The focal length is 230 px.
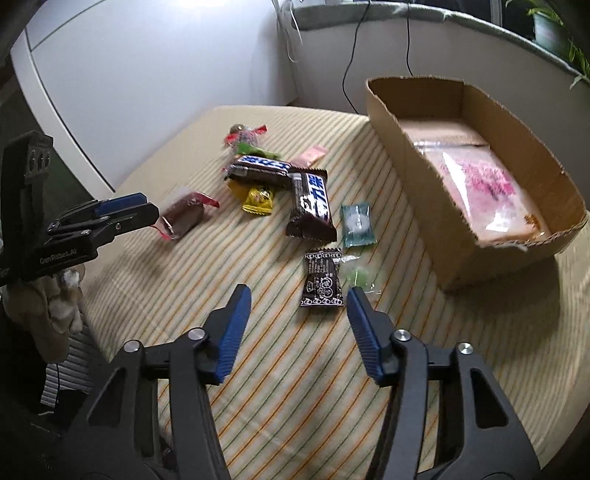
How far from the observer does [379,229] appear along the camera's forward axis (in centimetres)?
17.6

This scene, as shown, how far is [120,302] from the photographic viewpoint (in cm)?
18.0

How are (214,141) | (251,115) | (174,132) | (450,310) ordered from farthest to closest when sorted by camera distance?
(174,132)
(251,115)
(214,141)
(450,310)

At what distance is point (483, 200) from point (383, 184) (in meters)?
0.10

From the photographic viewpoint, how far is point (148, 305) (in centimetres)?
17.2

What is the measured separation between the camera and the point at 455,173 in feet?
0.42

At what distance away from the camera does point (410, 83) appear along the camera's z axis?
8.87 inches

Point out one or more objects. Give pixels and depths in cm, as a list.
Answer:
- open cardboard box (413, 158): 14.4 cm
- green candy (358, 276): 15.8 cm
- teal sweet (357, 224): 17.8 cm
- pink-printed packet (487, 191): 11.9 cm
- small black packet (321, 276): 15.4 cm
- yellow candy (258, 198): 21.0 cm

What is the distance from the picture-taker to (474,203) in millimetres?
114

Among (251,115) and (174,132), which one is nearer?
(251,115)

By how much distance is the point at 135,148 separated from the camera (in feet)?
1.16

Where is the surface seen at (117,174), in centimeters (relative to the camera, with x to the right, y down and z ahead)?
(-36.1, -11.8, 34.0)

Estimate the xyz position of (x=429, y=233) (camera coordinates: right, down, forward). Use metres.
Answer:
(0.097, 0.000, 0.145)

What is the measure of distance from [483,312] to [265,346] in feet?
0.52

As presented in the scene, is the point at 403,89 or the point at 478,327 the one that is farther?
the point at 403,89

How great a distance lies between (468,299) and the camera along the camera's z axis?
0.406ft

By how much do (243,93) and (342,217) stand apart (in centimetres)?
51.0
